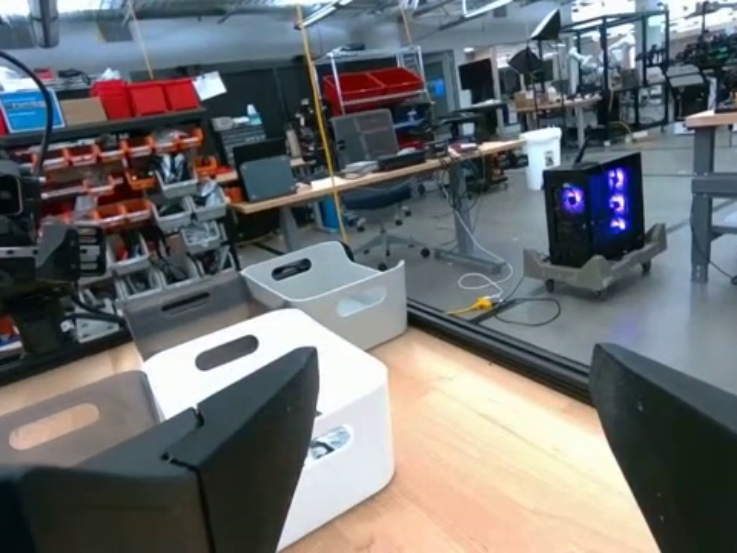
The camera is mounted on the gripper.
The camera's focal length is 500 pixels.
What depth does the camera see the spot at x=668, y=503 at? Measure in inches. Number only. 3.0
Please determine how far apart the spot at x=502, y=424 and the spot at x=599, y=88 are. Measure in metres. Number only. 4.396
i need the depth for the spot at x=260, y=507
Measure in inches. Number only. 3.0
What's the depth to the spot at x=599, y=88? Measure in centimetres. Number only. 399.7
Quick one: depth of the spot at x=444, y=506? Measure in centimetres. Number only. 31.3
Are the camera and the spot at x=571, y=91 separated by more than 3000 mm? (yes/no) Yes.
